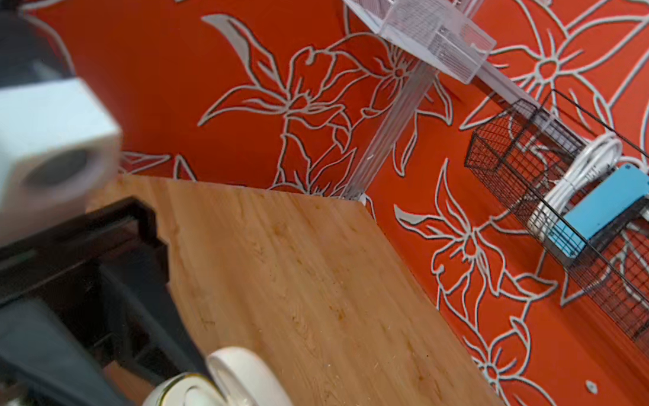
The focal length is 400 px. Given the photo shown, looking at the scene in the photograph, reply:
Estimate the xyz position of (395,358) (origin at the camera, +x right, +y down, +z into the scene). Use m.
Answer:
(0.115, 0.234, 0.615)

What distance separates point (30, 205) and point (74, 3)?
1.704 ft

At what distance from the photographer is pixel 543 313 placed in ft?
2.096

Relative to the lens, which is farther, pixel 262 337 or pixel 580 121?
pixel 580 121

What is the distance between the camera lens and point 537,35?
685mm

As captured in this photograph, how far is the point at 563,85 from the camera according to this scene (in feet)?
2.101

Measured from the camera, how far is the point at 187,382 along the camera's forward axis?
0.517 ft

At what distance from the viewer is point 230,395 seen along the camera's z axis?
0.162 meters

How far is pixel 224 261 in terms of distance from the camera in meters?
0.615

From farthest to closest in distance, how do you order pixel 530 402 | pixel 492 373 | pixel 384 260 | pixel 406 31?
pixel 384 260, pixel 492 373, pixel 530 402, pixel 406 31

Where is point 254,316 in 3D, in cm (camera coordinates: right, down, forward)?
(-9.0, 14.6, 56.1)

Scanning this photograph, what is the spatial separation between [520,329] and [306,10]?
637 mm

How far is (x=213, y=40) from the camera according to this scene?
65.4 cm

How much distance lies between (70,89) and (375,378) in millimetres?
532

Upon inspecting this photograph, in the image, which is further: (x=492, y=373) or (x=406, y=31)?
(x=492, y=373)

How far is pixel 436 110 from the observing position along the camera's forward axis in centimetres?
85.4

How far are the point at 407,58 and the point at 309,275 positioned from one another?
476 millimetres

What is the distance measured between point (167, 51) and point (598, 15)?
67.3 centimetres

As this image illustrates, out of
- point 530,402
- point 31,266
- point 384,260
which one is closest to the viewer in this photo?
point 31,266

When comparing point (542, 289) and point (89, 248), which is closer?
point (89, 248)

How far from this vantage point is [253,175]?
0.855 meters

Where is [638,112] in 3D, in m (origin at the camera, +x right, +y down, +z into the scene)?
(0.481, -0.132, 0.546)

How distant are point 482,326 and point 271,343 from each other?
0.424m
